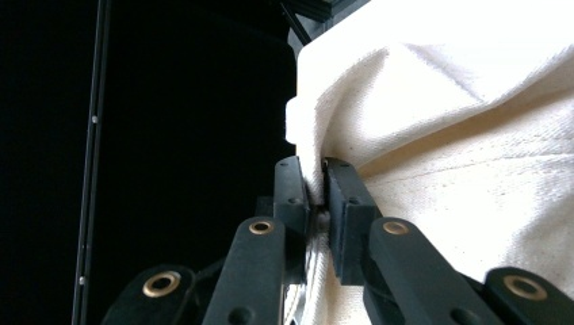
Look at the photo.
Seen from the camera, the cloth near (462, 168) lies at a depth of 0.142 meters.
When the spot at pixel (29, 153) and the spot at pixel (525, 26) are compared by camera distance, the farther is the spot at pixel (29, 153).
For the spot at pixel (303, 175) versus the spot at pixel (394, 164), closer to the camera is the spot at pixel (303, 175).
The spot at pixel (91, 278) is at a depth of 1.016 meters.
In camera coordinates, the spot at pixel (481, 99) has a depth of 0.122 meters.
